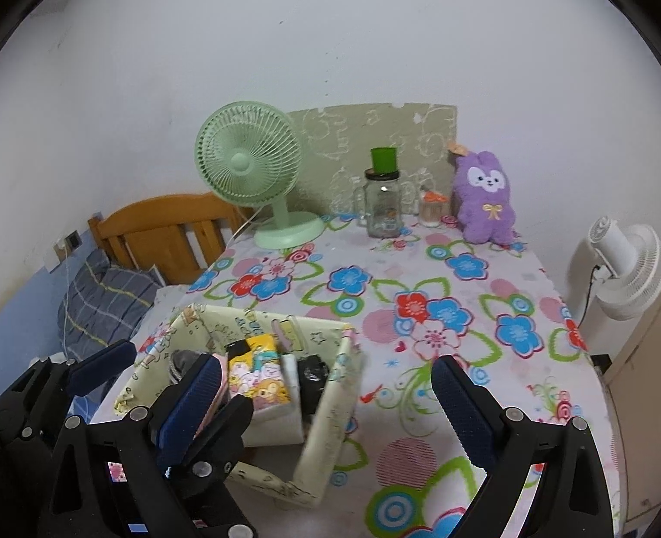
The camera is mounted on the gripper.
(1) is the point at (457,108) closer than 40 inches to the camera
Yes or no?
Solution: yes
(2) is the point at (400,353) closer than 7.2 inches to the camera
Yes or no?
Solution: no
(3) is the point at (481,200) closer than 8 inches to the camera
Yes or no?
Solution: no
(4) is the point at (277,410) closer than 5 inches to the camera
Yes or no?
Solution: no
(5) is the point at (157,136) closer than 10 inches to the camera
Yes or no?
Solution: no
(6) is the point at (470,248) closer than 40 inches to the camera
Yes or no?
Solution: yes
